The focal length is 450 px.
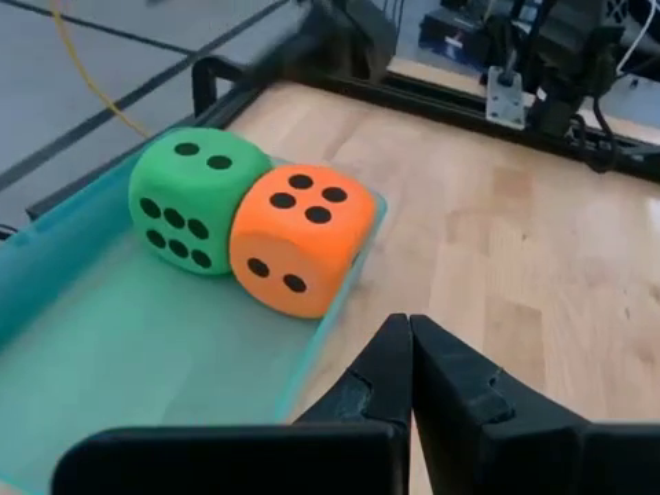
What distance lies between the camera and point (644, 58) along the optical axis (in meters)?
0.746

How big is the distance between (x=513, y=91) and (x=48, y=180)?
162.2cm

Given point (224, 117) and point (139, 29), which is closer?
point (224, 117)

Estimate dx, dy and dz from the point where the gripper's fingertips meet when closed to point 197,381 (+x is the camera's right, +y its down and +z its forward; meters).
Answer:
(-0.100, 0.062, 0.171)

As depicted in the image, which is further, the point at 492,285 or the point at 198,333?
the point at 492,285

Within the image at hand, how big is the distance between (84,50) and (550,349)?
271.3 cm

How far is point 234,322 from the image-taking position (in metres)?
0.312

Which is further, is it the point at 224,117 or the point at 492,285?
the point at 224,117

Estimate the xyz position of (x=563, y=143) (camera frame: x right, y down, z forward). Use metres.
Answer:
(0.291, -0.130, 0.532)

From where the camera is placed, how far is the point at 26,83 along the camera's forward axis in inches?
82.08

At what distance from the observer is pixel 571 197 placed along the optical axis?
0.479 m

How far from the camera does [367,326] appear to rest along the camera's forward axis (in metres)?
0.326

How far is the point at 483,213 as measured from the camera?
438mm

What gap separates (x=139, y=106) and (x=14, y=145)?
50.6 centimetres

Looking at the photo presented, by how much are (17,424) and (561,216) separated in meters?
0.476

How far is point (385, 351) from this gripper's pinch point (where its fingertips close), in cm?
2.7

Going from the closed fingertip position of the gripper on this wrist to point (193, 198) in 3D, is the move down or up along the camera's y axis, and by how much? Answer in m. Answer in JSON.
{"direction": "up", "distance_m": 0.051}

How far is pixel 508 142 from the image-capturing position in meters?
0.548

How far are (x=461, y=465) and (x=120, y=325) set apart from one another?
0.931 feet

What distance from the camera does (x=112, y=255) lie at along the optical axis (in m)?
0.340

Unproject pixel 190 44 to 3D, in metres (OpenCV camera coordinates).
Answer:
(-0.776, -1.138, 2.568)

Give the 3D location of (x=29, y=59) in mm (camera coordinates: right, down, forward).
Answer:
(-1424, -894, 2235)

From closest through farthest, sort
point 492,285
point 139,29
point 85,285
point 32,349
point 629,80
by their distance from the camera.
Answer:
point 32,349 → point 85,285 → point 492,285 → point 629,80 → point 139,29

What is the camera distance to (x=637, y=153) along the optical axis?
523mm

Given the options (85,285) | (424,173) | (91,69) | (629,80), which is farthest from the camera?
(91,69)

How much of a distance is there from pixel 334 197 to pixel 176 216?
105 millimetres

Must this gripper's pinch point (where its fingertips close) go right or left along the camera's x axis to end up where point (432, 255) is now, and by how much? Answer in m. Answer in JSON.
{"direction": "right", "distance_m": 0.072}
